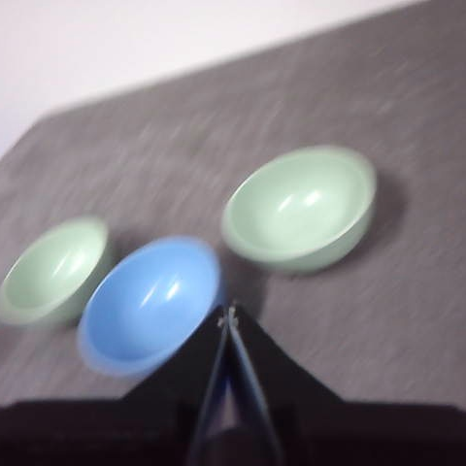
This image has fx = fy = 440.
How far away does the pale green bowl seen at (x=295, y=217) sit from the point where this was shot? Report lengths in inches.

It's roughly 17.6 inches from the lens.

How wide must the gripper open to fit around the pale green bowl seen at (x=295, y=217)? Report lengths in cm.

13.8 centimeters or so.

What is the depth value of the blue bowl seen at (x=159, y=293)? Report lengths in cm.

The blue bowl seen at (x=159, y=293) sits about 44.7 centimeters away.

